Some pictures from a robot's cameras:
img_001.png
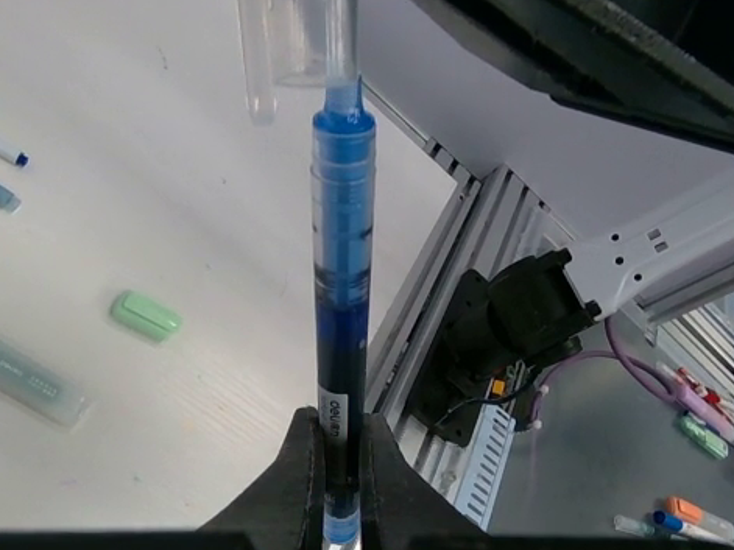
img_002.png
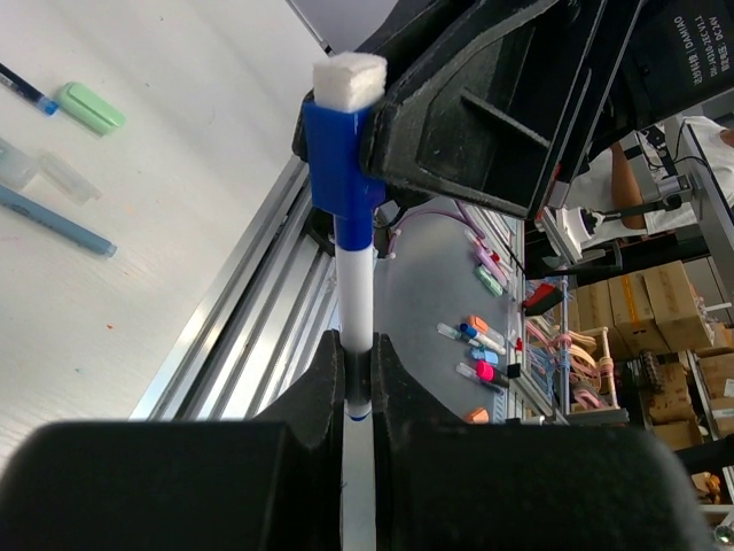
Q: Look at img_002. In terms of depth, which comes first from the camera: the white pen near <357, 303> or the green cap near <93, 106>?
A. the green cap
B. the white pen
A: B
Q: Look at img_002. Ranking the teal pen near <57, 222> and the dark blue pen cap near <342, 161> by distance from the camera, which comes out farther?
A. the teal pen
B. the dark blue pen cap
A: A
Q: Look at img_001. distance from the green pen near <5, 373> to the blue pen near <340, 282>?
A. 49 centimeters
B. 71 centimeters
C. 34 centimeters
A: C
